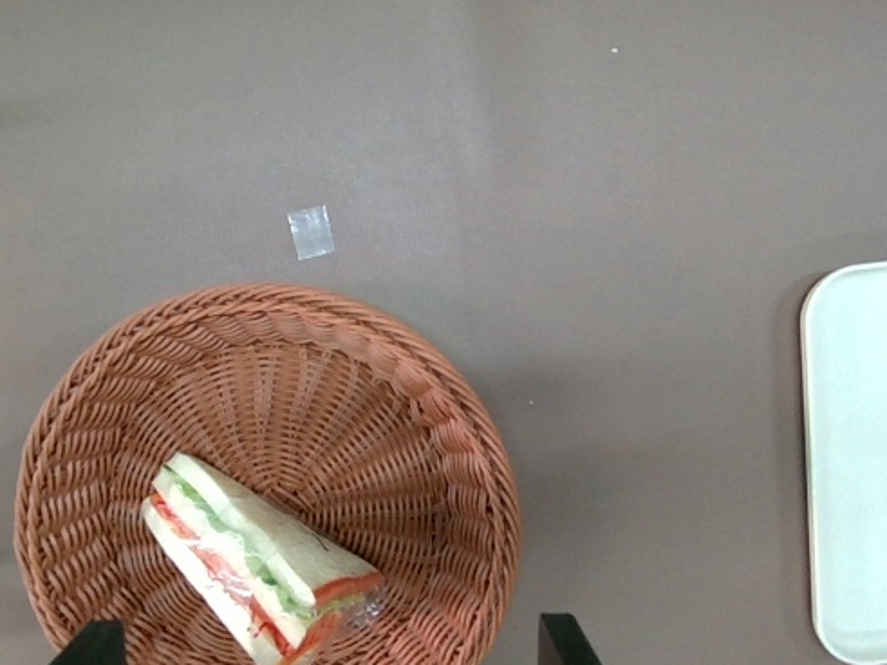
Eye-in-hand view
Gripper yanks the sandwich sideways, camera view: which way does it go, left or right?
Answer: right
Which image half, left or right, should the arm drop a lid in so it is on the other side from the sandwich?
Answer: right
